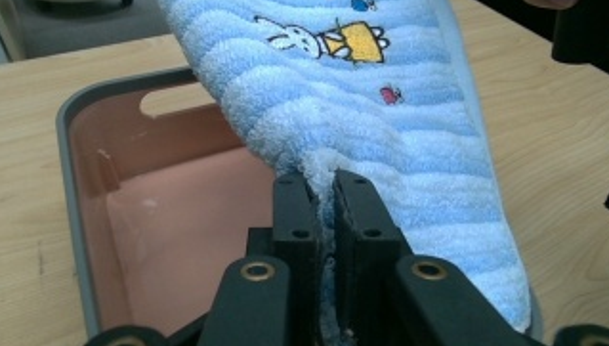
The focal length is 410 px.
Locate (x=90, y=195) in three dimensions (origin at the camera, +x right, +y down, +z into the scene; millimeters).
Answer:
(-139, 15, 259)

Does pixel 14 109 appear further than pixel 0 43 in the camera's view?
No

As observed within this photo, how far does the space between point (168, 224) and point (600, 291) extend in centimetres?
32.1

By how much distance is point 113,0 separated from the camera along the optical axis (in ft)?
5.796

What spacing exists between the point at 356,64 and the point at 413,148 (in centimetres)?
4.2

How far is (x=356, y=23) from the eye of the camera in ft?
0.588

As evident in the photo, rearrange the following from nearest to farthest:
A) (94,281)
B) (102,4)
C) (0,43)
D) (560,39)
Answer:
(94,281), (560,39), (0,43), (102,4)

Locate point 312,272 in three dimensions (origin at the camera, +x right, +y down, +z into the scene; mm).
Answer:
(1, 19, 80)

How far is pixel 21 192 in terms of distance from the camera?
315 mm

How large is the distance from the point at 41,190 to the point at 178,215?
117mm

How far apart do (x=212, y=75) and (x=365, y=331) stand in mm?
87

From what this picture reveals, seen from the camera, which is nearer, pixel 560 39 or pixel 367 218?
pixel 367 218

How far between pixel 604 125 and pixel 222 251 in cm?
42.8

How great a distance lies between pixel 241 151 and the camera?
37.0 cm

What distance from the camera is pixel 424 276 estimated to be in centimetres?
7.0

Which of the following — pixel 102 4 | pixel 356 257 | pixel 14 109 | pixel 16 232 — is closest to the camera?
pixel 356 257

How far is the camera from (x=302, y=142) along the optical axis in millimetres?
112

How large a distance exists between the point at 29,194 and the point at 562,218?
438 mm

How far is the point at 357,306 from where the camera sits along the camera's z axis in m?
0.081

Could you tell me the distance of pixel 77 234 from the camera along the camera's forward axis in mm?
193

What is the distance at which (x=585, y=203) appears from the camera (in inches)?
14.79

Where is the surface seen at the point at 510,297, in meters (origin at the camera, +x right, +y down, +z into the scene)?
(0.061, 0.037, 0.127)

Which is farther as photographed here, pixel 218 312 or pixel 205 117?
pixel 205 117
